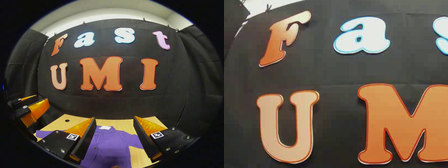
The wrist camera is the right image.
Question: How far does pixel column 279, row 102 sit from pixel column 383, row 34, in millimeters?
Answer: 579 mm.

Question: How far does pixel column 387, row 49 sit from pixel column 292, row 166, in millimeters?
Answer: 695 mm.

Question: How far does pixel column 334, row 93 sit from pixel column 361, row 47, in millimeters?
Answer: 262 mm.

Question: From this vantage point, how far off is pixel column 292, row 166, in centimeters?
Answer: 67.6 cm.

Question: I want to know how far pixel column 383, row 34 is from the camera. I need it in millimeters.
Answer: 759 mm.

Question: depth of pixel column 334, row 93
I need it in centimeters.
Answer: 70.9 cm.

